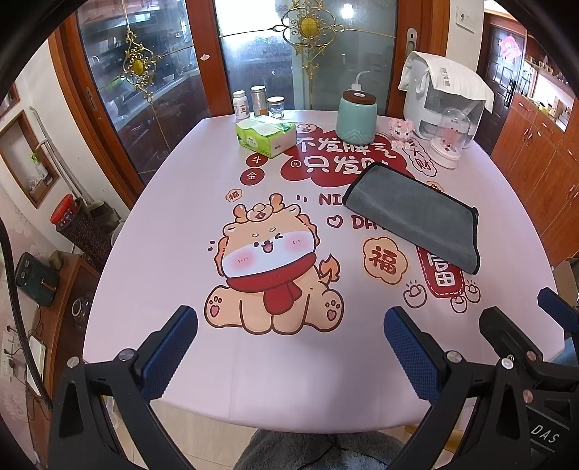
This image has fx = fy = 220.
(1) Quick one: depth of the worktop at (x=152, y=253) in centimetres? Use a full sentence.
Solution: The worktop at (x=152, y=253) is at a depth of 38.5 cm.
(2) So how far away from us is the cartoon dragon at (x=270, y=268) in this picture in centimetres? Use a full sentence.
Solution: The camera is separated from the cartoon dragon at (x=270, y=268) by 35.4 cm.
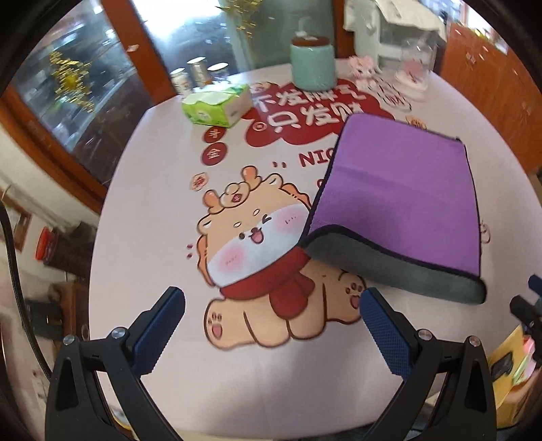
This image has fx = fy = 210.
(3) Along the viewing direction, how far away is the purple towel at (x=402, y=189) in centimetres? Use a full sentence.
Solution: Relative to the camera, the purple towel at (x=402, y=189) sits at a depth of 26.8 cm.
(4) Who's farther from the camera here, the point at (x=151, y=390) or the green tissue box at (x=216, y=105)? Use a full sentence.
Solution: Of the point at (x=151, y=390) and the green tissue box at (x=216, y=105), the one sitting further away is the green tissue box at (x=216, y=105).
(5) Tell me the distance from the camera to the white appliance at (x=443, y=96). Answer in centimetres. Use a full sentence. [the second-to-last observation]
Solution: Seen from the camera, the white appliance at (x=443, y=96) lies at a depth of 41.7 cm.
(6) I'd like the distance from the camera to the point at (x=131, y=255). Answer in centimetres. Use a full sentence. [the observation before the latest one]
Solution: The range from the camera to the point at (x=131, y=255) is 38.7 cm.
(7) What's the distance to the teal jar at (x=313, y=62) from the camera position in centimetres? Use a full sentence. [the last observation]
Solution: The camera sees the teal jar at (x=313, y=62) at a depth of 34.4 cm.
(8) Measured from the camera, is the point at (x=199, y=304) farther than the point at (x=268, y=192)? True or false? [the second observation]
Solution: False.
